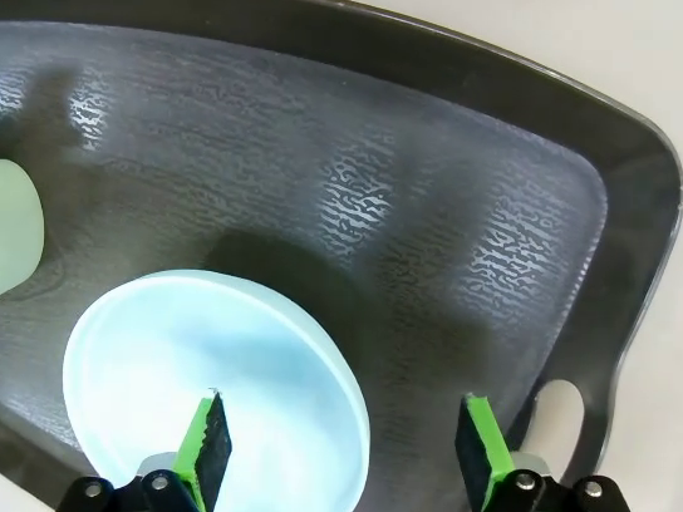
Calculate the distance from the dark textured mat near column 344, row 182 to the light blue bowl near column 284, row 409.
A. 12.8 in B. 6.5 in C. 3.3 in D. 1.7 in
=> C
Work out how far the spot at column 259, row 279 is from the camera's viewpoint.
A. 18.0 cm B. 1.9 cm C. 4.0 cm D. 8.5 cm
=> A
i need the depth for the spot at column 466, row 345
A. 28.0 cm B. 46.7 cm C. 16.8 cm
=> C
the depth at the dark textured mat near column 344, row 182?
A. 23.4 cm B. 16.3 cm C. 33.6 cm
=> B
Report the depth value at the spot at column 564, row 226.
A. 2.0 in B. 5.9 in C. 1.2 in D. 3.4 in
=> B
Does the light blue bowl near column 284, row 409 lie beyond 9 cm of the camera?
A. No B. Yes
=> B
